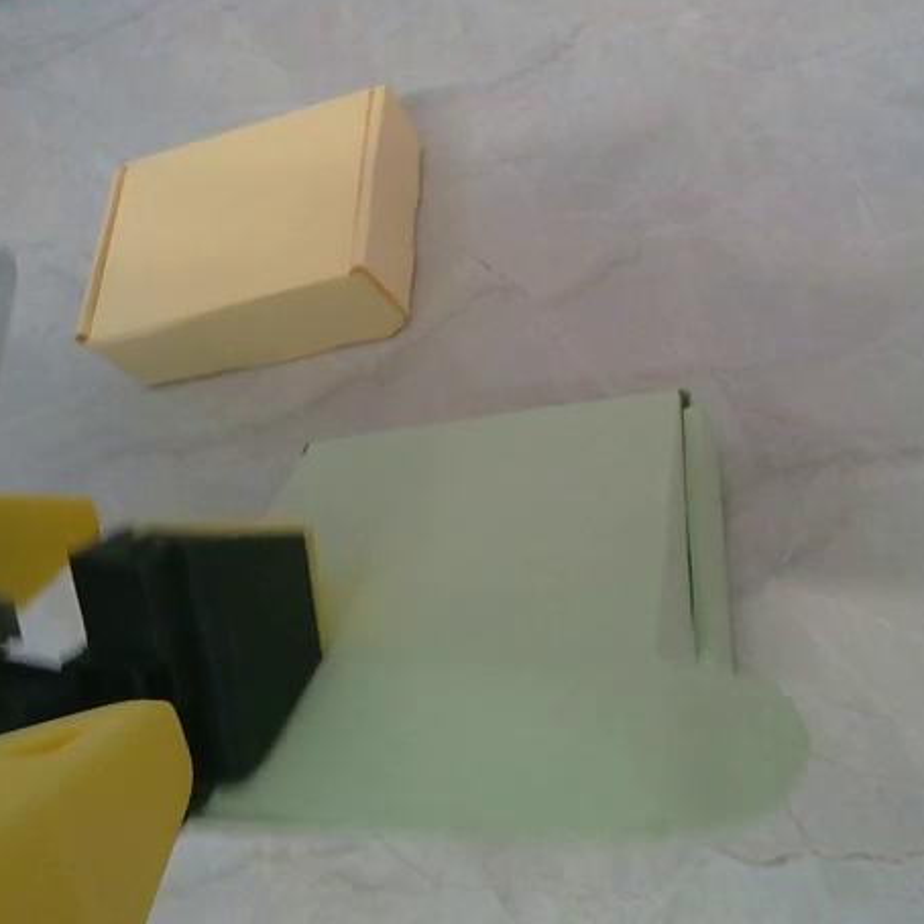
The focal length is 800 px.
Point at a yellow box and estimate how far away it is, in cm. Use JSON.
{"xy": [255, 233], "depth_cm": 34.9}
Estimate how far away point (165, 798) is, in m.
0.090
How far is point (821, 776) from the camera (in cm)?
24.1
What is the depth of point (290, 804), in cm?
17.4
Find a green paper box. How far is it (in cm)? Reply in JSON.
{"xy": [499, 538], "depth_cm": 23.0}
